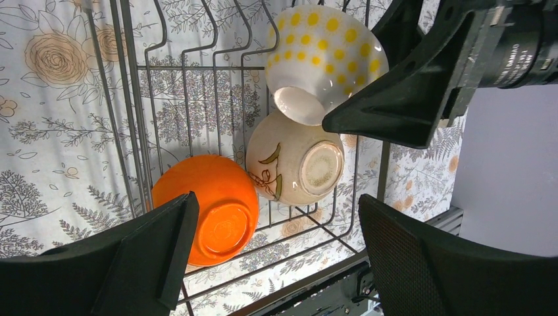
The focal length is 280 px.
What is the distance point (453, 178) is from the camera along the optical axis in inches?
26.82

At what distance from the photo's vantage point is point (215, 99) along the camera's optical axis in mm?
304

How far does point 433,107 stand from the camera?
189mm

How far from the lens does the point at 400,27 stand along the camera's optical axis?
0.225 meters

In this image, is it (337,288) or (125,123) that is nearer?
(125,123)

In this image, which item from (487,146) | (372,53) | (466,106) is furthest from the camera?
(487,146)

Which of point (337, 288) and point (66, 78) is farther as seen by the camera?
point (337, 288)

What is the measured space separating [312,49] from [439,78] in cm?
9.4

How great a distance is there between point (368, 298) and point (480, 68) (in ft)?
1.690

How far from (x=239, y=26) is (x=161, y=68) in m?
0.095

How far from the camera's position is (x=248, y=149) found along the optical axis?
12.04 inches

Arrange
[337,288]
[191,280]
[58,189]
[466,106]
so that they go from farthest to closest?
[337,288] > [191,280] > [58,189] > [466,106]

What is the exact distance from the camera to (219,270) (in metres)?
0.361

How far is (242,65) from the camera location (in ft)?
1.023

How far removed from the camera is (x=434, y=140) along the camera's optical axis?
0.586m

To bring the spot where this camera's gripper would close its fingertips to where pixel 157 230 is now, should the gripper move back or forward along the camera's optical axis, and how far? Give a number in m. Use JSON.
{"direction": "back", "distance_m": 0.049}

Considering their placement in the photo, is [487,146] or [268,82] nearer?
[268,82]

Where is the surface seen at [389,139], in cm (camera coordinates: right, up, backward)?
(8.4, 1.6, -21.8)

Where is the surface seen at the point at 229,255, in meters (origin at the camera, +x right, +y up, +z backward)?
(-0.048, -0.089, -0.267)

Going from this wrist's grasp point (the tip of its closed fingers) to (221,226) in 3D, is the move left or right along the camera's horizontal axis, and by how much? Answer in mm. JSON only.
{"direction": "left", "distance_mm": 51}

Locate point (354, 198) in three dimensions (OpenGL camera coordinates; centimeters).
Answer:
(12.6, -6.4, -48.1)

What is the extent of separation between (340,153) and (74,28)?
262mm

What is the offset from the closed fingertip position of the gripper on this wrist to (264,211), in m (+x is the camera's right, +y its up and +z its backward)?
(-0.019, -0.049, -0.230)

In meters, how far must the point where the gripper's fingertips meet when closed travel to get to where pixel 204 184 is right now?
0.123

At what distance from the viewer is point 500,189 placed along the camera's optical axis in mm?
682

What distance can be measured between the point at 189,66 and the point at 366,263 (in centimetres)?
47.4
